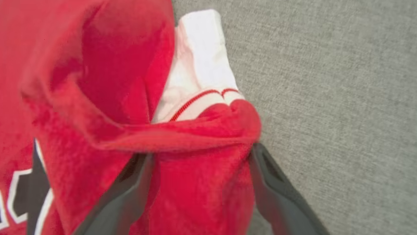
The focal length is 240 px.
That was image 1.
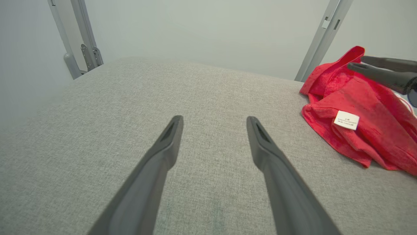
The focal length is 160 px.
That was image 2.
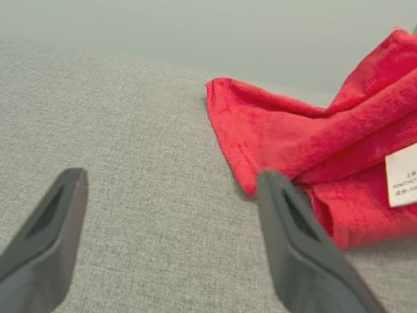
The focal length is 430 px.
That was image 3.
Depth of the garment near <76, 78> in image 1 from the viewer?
The z-distance from the camera to the garment near <76, 78> in image 1 is 90 mm.

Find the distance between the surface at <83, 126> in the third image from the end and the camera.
The range from the camera to the surface at <83, 126> in the third image from the end is 83 mm.

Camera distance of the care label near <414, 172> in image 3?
Seen from the camera, the care label near <414, 172> in image 3 lies at a depth of 237 mm.

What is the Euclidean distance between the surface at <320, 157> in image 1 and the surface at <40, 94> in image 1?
As the crow flies, the surface at <320, 157> in image 1 to the surface at <40, 94> in image 1 is 127 mm.

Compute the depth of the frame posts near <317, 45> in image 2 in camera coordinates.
In camera coordinates, the frame posts near <317, 45> in image 2 has a depth of 605 mm.

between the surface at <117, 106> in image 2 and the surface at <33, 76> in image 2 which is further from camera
Between the surface at <117, 106> in image 2 and the surface at <33, 76> in image 2, the object deeper in the scene is the surface at <33, 76> in image 2.

